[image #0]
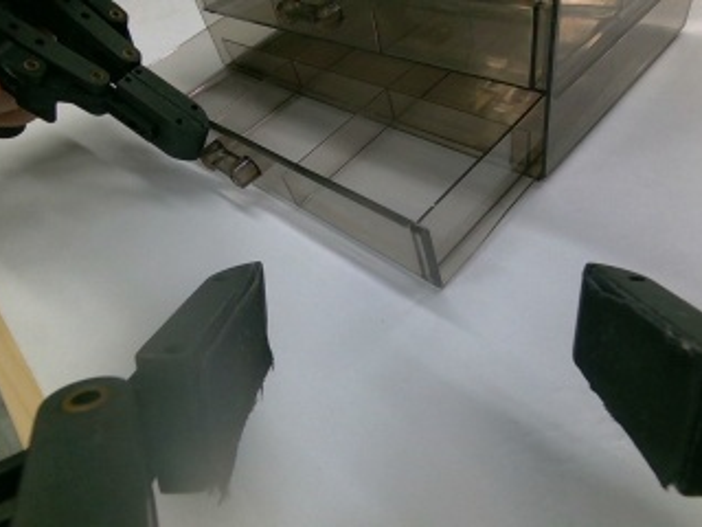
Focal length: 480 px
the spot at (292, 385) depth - 15.3 cm
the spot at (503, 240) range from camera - 16.9 cm
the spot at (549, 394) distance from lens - 13.0 cm
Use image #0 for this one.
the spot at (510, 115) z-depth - 17.2 cm
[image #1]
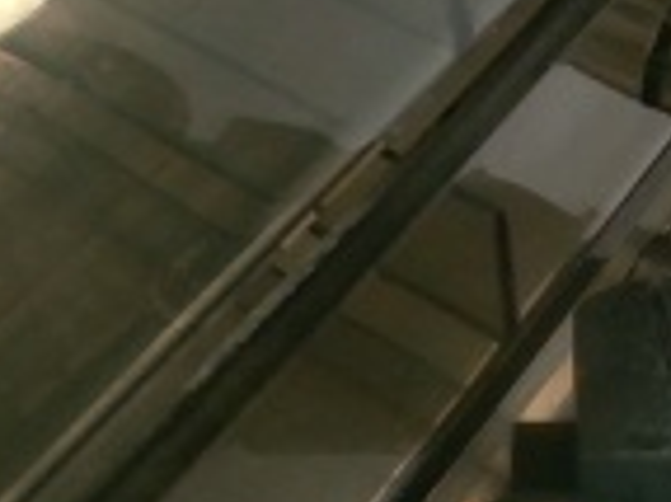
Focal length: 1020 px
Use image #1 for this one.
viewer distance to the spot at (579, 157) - 7.7 cm
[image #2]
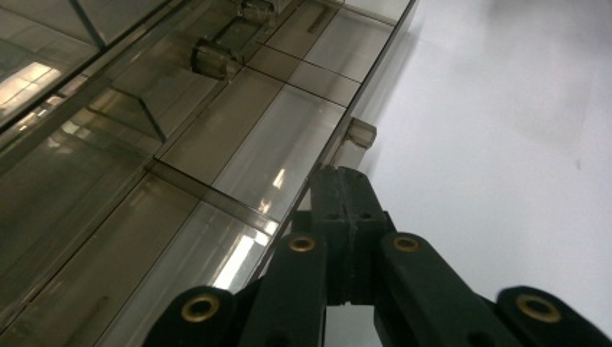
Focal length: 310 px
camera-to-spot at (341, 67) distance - 16.7 cm
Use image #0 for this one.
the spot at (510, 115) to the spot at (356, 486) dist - 13.6 cm
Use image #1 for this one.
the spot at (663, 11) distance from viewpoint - 7.6 cm
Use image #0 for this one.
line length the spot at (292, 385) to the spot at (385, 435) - 3.5 cm
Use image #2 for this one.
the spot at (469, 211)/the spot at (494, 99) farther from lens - the spot at (494, 99)
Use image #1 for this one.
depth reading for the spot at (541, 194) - 7.4 cm
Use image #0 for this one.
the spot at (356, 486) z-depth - 12.8 cm
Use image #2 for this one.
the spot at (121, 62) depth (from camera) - 6.9 cm
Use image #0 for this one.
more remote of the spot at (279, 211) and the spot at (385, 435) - the spot at (279, 211)
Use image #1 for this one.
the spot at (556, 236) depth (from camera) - 8.1 cm
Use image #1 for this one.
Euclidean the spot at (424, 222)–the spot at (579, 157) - 2.1 cm
